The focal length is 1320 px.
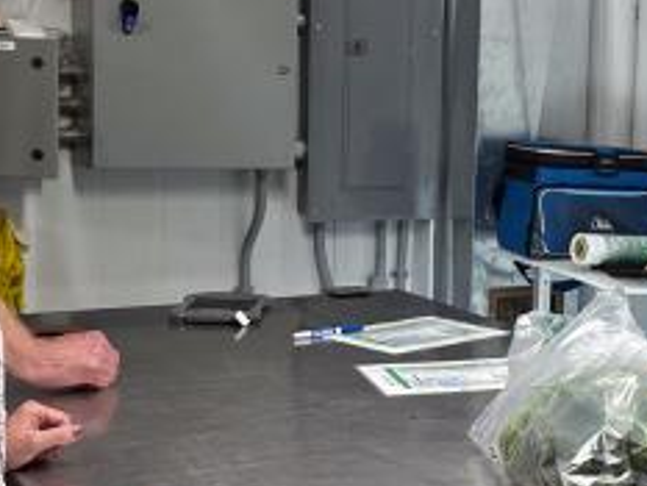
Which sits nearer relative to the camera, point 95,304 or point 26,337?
point 26,337

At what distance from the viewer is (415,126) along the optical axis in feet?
12.1

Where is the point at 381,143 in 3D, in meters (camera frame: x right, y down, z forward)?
(0.16, -0.28, 3.65)

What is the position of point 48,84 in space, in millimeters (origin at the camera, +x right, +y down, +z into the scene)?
(-624, -361, 3109)

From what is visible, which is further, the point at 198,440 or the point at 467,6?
the point at 467,6

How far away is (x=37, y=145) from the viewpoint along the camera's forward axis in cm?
312

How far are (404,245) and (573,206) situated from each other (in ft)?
1.73

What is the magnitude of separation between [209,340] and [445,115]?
5.42 ft

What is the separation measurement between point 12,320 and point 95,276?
1.43 meters

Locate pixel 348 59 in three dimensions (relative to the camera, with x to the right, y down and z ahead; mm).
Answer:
(69, -493, 3579)

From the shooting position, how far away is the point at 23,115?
3.10m

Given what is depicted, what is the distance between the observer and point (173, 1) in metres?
3.25

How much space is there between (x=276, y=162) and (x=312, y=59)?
31 centimetres

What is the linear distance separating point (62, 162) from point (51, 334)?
1.19m

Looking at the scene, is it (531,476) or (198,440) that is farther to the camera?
(198,440)

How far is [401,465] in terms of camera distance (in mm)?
1537

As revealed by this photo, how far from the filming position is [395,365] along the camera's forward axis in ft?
6.77

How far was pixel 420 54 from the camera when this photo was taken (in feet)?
12.0

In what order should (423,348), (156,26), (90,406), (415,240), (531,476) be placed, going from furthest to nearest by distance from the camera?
1. (415,240)
2. (156,26)
3. (423,348)
4. (90,406)
5. (531,476)

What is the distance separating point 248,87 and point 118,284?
0.62 metres

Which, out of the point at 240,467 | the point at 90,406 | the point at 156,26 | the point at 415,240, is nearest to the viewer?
the point at 240,467

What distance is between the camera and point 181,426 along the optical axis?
1.71 metres

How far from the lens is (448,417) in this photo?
5.73 feet
